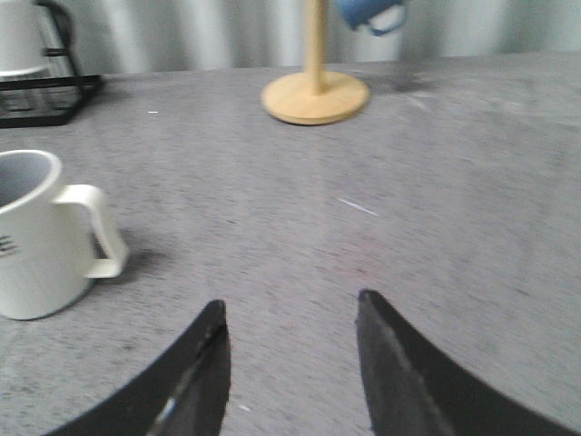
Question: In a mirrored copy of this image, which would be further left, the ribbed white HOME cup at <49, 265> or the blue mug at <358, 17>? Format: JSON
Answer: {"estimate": "the blue mug"}

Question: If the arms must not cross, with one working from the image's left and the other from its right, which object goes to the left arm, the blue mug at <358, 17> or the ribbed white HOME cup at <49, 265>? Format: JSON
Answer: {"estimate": "the ribbed white HOME cup"}

